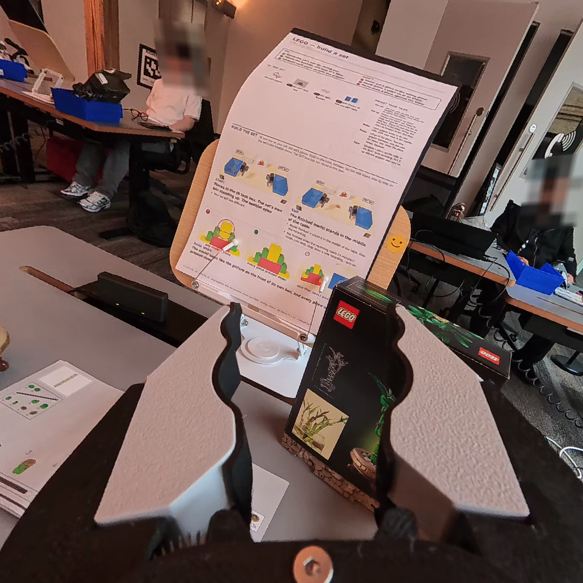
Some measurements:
Q1. Which lies at a shorter distance from the camera: the surface at (524,106) or the surface at (137,111)?
A1. The surface at (137,111)

Q2. i need the depth for the surface at (303,242)
Roughly is fine.
A2. 20 inches

Q3. Compute the depth of the surface at (159,164) in camera coordinates. Roughly is fine.
A3. 109 inches

Q4. Depth to the surface at (86,323), please. Roughly is fine.
A4. 24 inches

Q5. How far does the camera sit from the surface at (321,302)? Roughly is fine.
A5. 19 inches

Q6. From where this photo was taken, how far away is the surface at (267,385)? Roughly is fine.
A6. 22 inches

Q7. Distance, the surface at (321,302) to the surface at (159,164)? Roughly is fine.
A7. 105 inches

